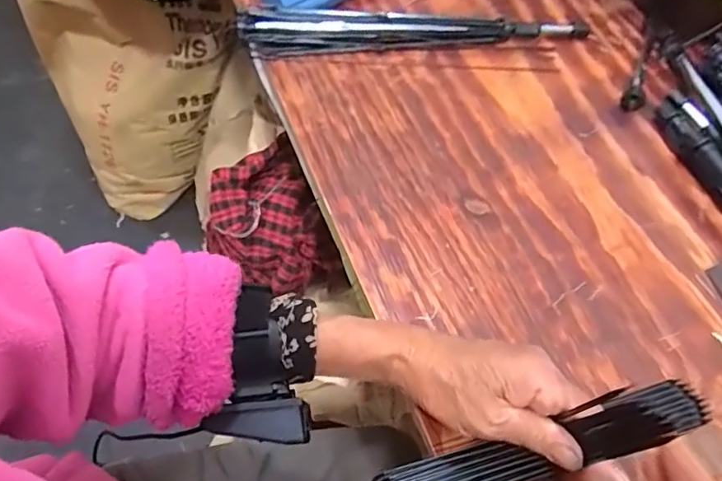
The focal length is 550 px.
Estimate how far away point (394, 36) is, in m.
0.529
